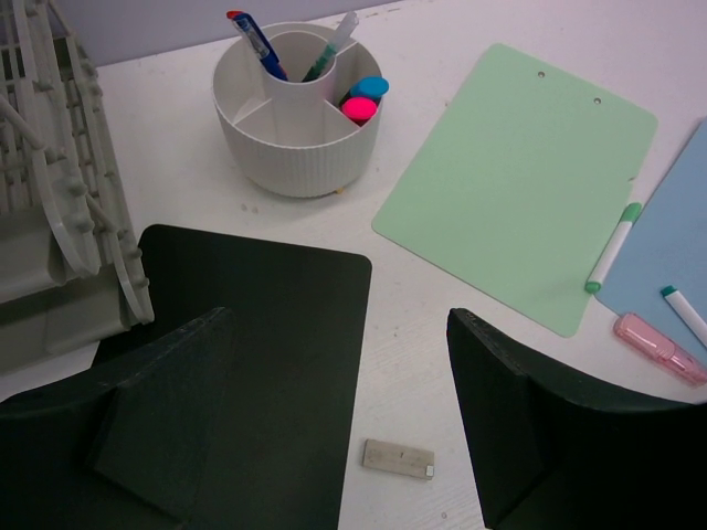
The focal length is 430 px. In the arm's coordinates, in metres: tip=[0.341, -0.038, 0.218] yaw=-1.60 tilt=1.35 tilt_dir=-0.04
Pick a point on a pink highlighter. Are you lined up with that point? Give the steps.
Pink highlighter: at (632, 328)
Where the gripper would land, going straight down: (332, 413)
Offset right in the image ≈ 0.268 m
Offset up in the image ≈ 0.073 m
Image right, in the arm's axes = (cos(yaw), sin(yaw)) = (cos(-1.60), sin(-1.60)) = (-0.029, -1.000)
Image up, in the arm's axes = (-sin(yaw), cos(yaw)) = (1.000, -0.029)
Move = offset right · image right + offset up · image up = 0.268 · (-0.029, -1.000) + 0.073 · (1.000, -0.029) = (0.065, -0.270) m
New position = tip + move = (0.341, -0.038) + (0.065, -0.270) = (0.406, -0.308) m
Length of the move = √(0.065² + (-0.270)²) = 0.278 m
Lined up (within 0.02 m)? 0.278 ≥ 0.02, so no
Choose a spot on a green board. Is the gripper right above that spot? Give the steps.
Green board: at (512, 195)
Where the gripper would land, going straight down: (332, 413)
Offset right in the image ≈ 0.180 m
Offset up in the image ≈ 0.216 m
Image right, in the arm's axes = (cos(yaw), sin(yaw)) = (cos(-1.60), sin(-1.60)) = (-0.029, -1.000)
Image up, in the arm's axes = (-sin(yaw), cos(yaw)) = (1.000, -0.029)
Move = offset right · image right + offset up · image up = 0.180 · (-0.029, -1.000) + 0.216 · (1.000, -0.029) = (0.211, -0.186) m
New position = tip + move = (0.341, -0.038) + (0.211, -0.186) = (0.552, -0.224) m
Length of the move = √(0.211² + (-0.186)²) = 0.281 m
Lined up (within 0.02 m)? 0.281 ≥ 0.02, so no
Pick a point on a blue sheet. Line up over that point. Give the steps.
Blue sheet: at (664, 253)
Where the gripper would land, going straight down: (332, 413)
Offset right in the image ≈ 0.330 m
Offset up in the image ≈ 0.155 m
Image right, in the arm's axes = (cos(yaw), sin(yaw)) = (cos(-1.60), sin(-1.60)) = (-0.029, -1.000)
Image up, in the arm's axes = (-sin(yaw), cos(yaw)) = (1.000, -0.029)
Move = offset right · image right + offset up · image up = 0.330 · (-0.029, -1.000) + 0.155 · (1.000, -0.029) = (0.145, -0.334) m
New position = tip + move = (0.341, -0.038) + (0.145, -0.334) = (0.486, -0.372) m
Length of the move = √(0.145² + (-0.334)²) = 0.364 m
Lined up before the move (within 0.02 m)? 0.364 ≥ 0.02, so no
